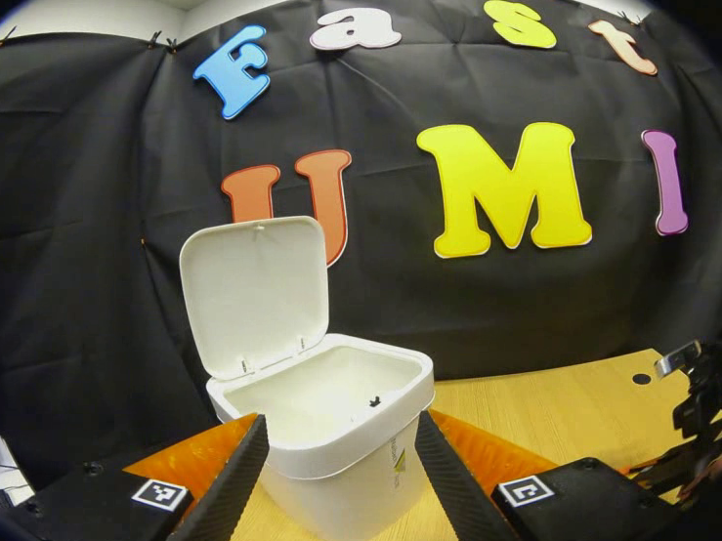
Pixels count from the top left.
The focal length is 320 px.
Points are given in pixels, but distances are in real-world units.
Query: I want to know how far the point at (239, 212) is from the point at (202, 385). No need to be exact.
Result: About 56 cm, straight-line.
Query: What is the depth value of the point at (189, 358)? No need to be exact.
Result: It's 74 cm away.
Query: Which of these two is further from the camera: the point at (377, 128), the white garbage bin near (339, 477)?
Result: The farther one is the point at (377, 128).
Query: Which is the more faraway one, the point at (239, 212) or the point at (276, 401)?
Result: I'd go with the point at (239, 212).
Query: Depth comparison between the point at (482, 104) and the point at (202, 385): which is farther?
Result: The point at (202, 385) is deeper.
Query: How much distance lies between the white garbage bin near (339, 477) and the point at (377, 128), point to point? No need to be exact.
Result: Straight line: 66 cm.
Query: How far is the point at (482, 104) away from the point at (189, 358)? No need to be exact.
Result: The distance is about 102 cm.
